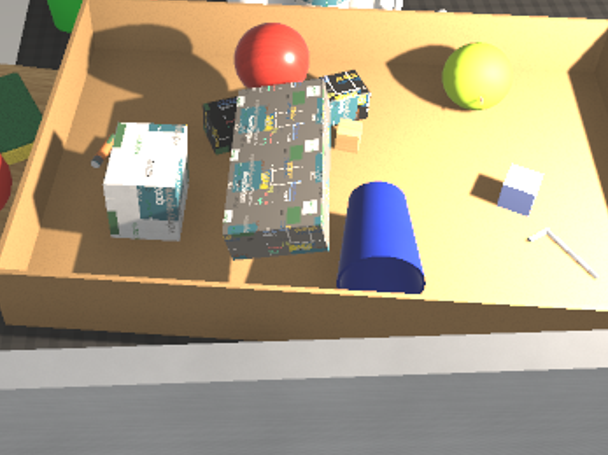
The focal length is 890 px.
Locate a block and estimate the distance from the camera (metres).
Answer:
(519, 189), 0.886 metres

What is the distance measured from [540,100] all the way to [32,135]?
56.2 cm

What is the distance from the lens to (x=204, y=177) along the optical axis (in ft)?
3.010

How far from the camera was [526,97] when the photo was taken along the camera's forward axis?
102.6 centimetres

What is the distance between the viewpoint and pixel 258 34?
35.20 inches

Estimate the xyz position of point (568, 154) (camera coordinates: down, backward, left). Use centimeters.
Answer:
(-7.8, -96.7, -28.0)

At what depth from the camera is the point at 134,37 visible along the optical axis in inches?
40.69

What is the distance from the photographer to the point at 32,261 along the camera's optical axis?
2.739 feet

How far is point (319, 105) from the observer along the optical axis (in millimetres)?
857

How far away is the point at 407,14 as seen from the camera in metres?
1.002

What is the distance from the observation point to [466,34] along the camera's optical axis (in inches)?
40.21

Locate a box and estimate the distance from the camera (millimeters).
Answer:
[279, 172], 809 millimeters

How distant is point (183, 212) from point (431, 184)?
25.7cm

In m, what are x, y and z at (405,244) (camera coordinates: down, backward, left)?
(0.014, -0.784, -0.087)
